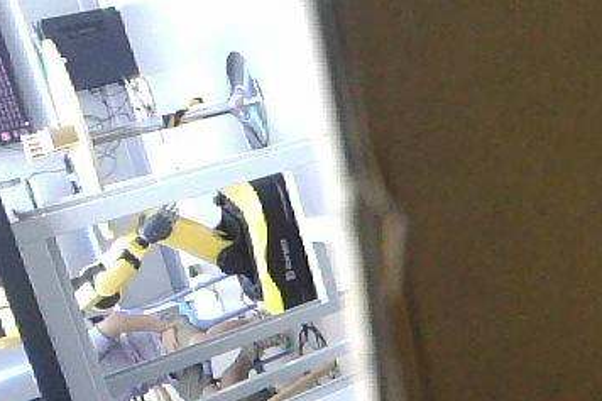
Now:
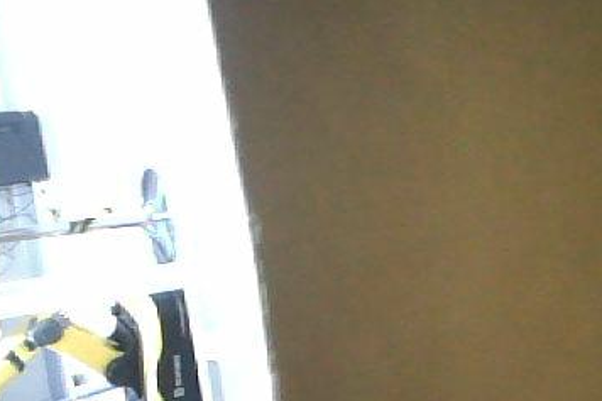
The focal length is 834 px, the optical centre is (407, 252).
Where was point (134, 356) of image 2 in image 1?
[243, 244]
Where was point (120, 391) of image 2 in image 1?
[235, 279]
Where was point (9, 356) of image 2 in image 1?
[124, 255]
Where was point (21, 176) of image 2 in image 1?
[113, 76]
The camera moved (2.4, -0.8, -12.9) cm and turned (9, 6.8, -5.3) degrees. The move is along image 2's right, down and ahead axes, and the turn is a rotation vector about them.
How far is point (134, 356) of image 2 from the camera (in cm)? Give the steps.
Same point in image 1: (243, 244)
Lens distortion: small
Corrected for the turn = (243, 244) rotated by (-9, -6.8, 5.3) degrees = (130, 357)
Parallax in x = 130 - 134 = -4 px, too small to triangulate
Estimated depth ≈ 346.5 cm
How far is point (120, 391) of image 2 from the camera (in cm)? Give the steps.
Same point in image 1: (235, 279)
Lens distortion: small
Corrected for the turn = (235, 279) rotated by (-9, -6.8, 5.3) degrees = (117, 393)
Parallax in x = 117 - 120 = -3 px, too small to triangulate
Estimated depth ≈ 362.9 cm
